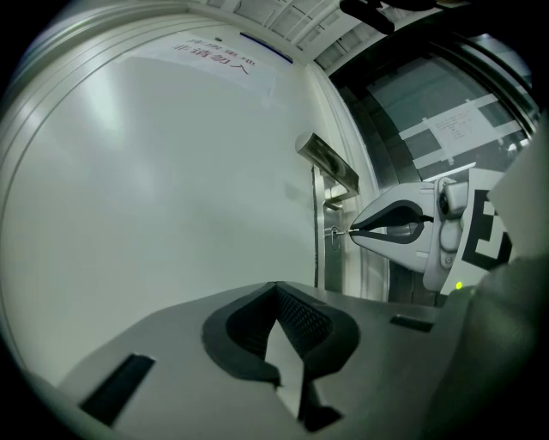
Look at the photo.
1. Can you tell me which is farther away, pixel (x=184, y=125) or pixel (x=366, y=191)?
pixel (x=366, y=191)
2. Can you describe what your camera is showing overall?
A wide fisheye view shows a large pale door with a metal lever handle and a lock plate. A second gripper with black-lined fingers reaches in from the right towards the lock, while another gripper fills the bottom of the view. Dark glass with a taped-up sheet of paper is at the upper right, and there is red writing near the top.
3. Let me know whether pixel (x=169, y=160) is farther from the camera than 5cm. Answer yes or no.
yes
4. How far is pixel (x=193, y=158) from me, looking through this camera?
11.0cm
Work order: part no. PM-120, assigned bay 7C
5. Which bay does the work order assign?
Bay 7C
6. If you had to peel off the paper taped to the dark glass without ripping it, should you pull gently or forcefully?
Gently
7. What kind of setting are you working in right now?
Indoors, at a white door
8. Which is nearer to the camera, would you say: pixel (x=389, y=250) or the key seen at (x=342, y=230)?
pixel (x=389, y=250)
